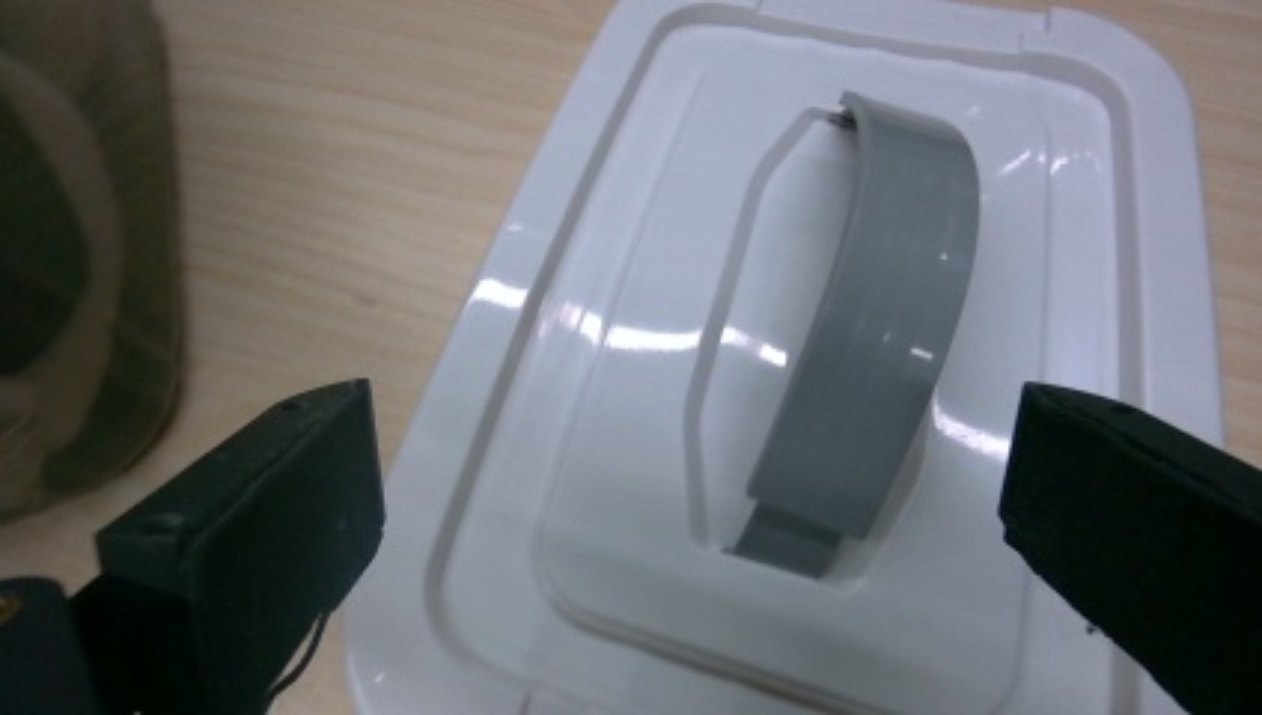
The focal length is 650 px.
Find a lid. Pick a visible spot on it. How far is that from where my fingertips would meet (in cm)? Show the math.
Where the fingertips would meet: at (681, 394), depth ~ 11.2 cm
Lid: at (596, 388), depth ~ 16.2 cm
Ahead = object depth - fingertip depth = 16.2 - 11.2 = 5.0 cm
Right of the fingertips ~ -1.7 cm
Down from the fingertips ~ 0.1 cm
Total distance = sqrt(ahead**2 + right**2 + down**2) = sqrt(5.0**2 + (-1.7)**2 + 0.1**2) = 5.3 cm
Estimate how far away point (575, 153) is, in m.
0.19
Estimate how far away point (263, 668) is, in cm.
6.1
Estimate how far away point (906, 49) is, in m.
0.20
